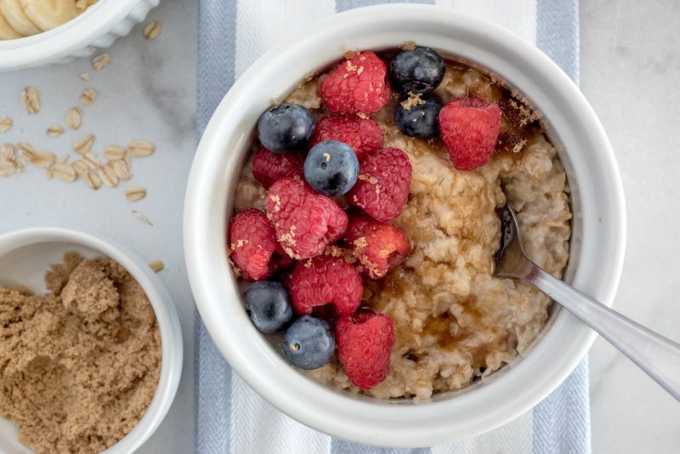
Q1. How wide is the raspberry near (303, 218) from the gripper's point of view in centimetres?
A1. Around 2.3 cm

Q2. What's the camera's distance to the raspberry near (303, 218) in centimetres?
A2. Around 34.0 cm

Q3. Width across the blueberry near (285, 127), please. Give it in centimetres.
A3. Around 1.6 cm

